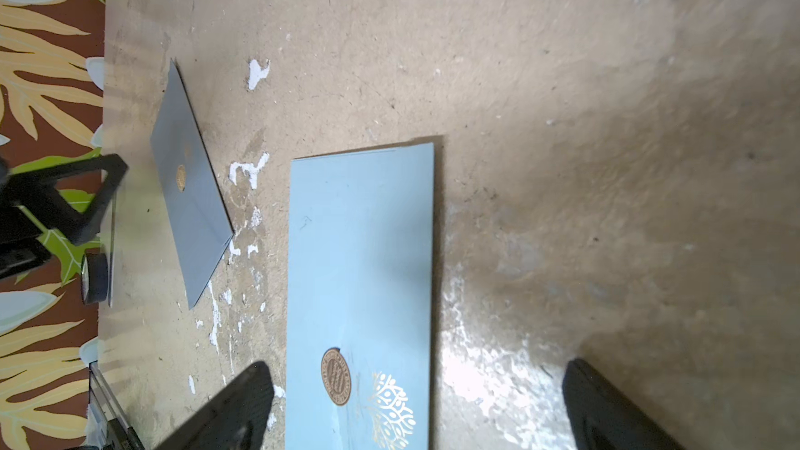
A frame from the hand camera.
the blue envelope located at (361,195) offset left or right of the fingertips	Left 29 millimetres
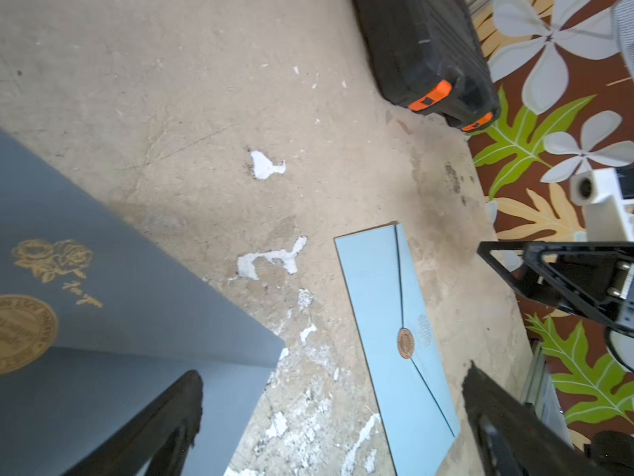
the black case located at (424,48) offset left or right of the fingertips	Right 103 millimetres
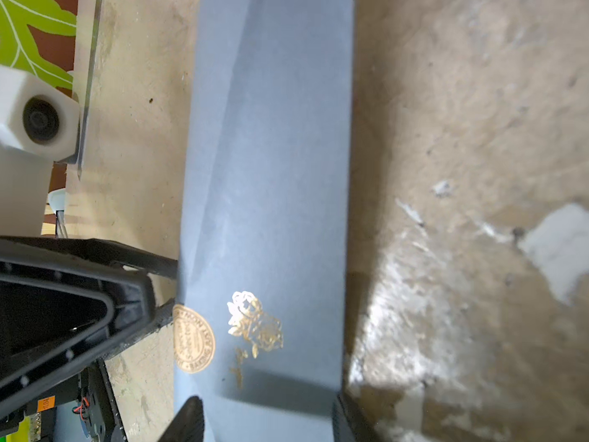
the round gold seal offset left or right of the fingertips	Left 30 millimetres
